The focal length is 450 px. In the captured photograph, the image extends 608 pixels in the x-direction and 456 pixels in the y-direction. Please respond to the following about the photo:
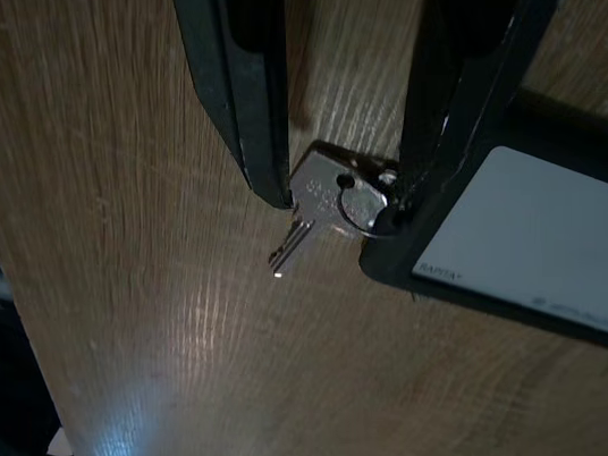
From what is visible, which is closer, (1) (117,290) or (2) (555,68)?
(2) (555,68)

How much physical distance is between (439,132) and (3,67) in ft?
0.386

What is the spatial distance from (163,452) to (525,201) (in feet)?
0.950

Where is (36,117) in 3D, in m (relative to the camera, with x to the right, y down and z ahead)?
(-0.078, -0.032, 0.134)

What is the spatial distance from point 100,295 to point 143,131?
8.7 centimetres

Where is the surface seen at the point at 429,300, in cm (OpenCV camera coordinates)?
(4.4, 2.6, 16.0)

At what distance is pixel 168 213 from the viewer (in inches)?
5.96

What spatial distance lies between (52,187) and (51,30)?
0.179ft

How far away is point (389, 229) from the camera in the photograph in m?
0.132

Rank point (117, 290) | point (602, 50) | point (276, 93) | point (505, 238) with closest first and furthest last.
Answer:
point (276, 93), point (602, 50), point (505, 238), point (117, 290)

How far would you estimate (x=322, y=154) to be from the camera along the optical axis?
126 millimetres

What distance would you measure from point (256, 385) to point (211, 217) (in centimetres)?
10.7

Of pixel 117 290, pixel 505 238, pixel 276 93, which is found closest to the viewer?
pixel 276 93

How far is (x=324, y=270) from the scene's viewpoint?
157mm

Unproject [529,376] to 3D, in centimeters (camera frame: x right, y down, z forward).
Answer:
(9.1, 6.0, 18.1)

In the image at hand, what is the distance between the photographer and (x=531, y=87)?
109 mm

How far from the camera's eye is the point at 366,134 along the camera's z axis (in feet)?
0.402

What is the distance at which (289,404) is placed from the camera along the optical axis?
0.227 metres

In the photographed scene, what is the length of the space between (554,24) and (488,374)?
0.137 m

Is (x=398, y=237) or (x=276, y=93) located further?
(x=398, y=237)

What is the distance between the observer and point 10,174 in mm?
150

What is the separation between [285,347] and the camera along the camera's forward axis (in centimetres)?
19.3

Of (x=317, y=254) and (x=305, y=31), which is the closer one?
(x=305, y=31)
